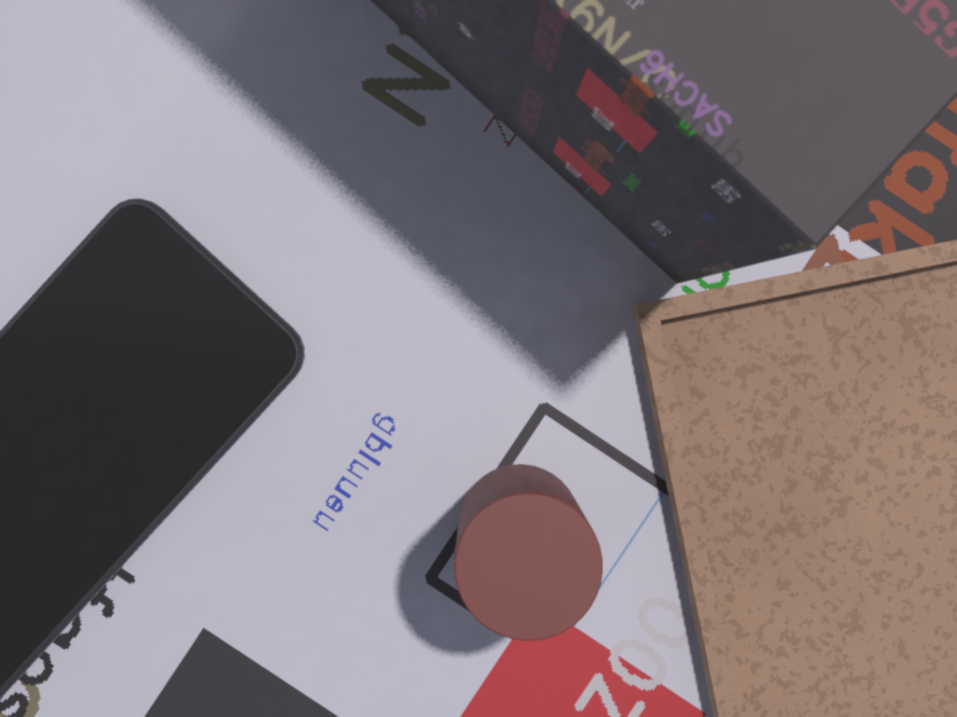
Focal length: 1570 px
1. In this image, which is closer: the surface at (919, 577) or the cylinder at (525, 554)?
The cylinder at (525, 554) is in front.
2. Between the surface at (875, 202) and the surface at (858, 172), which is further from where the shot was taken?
The surface at (875, 202), I'd say.
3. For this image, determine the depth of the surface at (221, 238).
Around 49.5 cm.
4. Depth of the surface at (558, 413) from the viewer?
Close to 49.6 cm.
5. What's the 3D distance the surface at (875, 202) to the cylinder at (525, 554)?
Around 17.4 cm.
